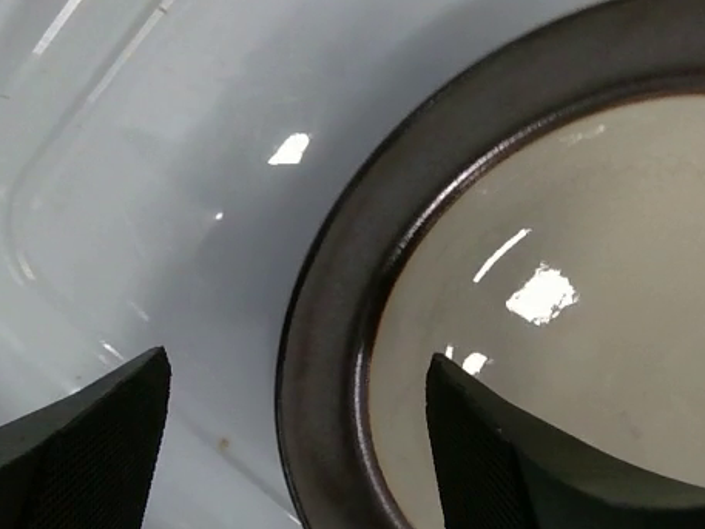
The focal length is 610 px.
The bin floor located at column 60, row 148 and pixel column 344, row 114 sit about 8.7 cm from each other.
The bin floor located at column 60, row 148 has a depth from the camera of 18.0 cm.
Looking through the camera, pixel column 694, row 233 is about 17.0 cm away.
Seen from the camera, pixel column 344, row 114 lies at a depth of 17.9 cm.
